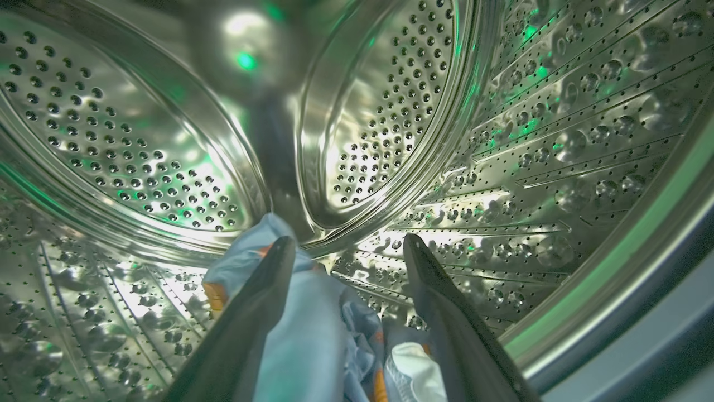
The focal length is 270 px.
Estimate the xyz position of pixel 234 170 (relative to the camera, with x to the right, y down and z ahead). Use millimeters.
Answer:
(-147, -31, 338)

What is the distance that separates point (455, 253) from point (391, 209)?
0.112m

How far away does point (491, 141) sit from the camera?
30.6 centimetres

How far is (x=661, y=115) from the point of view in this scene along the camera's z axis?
0.173 meters

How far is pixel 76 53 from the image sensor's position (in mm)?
242

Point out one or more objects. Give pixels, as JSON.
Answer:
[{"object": "light blue garment", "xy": [313, 335]}]

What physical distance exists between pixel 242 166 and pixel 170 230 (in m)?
0.124

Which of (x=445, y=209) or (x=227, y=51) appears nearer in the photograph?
(x=227, y=51)

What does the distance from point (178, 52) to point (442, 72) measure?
287mm

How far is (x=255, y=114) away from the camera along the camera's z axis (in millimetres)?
303

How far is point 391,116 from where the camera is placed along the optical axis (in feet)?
1.146

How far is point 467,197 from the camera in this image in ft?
1.038

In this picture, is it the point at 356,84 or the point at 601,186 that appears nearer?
the point at 601,186

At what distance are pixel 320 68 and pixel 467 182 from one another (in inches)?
8.22

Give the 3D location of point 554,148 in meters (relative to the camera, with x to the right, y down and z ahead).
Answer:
(0.179, -0.042, 0.244)

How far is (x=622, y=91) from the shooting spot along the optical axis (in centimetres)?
19.7

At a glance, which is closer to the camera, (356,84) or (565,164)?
(565,164)

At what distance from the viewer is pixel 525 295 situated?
22.7 centimetres
